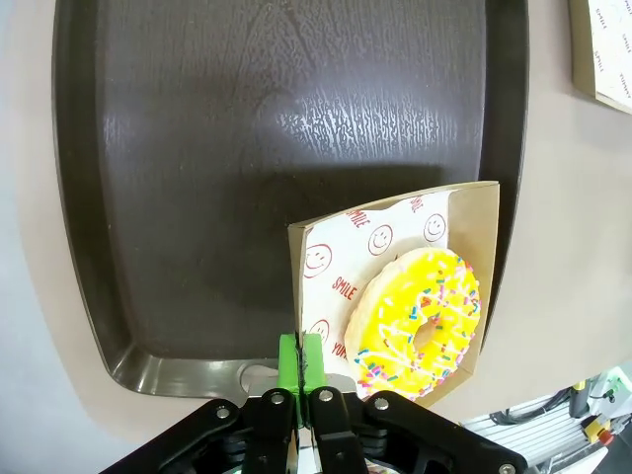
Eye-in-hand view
distance between the yellow donut at column 390, row 331 and the filled box at column 474, row 227:
7.8 cm
far object the filled box at column 474, row 227 vs the spot at column 598, row 241:
The spot at column 598, row 241
the spot at column 493, row 386 vs the yellow donut at column 390, row 331 farther:
The spot at column 493, row 386
the spot at column 328, row 243 distance from the spot at column 276, row 40:
12.4 cm
farthest of the spot at column 189, row 391 and the spot at column 276, row 40:
The spot at column 189, row 391
the spot at column 438, row 51 to the spot at column 493, row 386 dist:
31.7 cm
depth of the spot at column 438, row 51:
19.6 cm
the spot at column 328, row 243 observed depth:
15.9 cm
